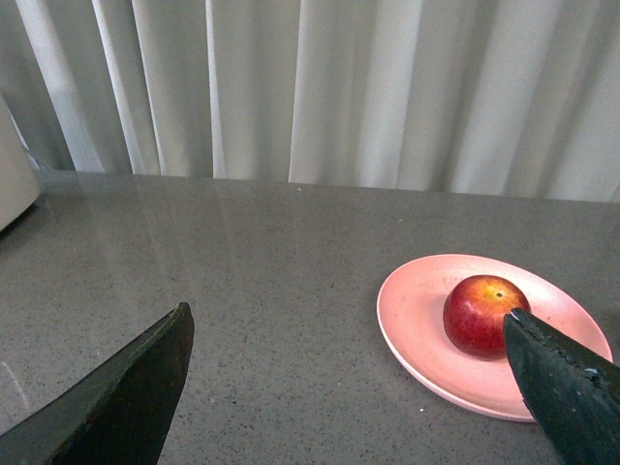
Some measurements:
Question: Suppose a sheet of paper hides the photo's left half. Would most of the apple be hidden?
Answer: No.

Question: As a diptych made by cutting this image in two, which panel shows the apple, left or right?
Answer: Right.

